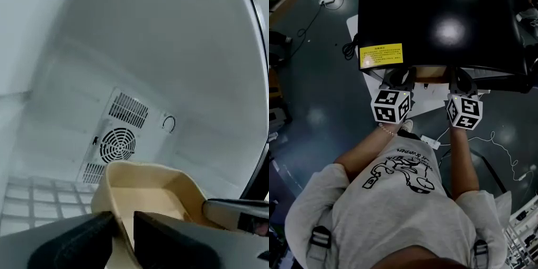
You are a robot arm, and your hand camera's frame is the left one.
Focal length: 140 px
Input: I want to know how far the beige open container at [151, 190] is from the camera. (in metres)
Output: Approx. 0.178 metres
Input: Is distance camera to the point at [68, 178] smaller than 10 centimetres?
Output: No
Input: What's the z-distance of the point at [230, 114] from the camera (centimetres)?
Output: Approx. 23.8 centimetres
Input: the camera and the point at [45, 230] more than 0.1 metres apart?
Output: No
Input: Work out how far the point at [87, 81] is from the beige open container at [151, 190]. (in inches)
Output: Approx. 7.5 inches
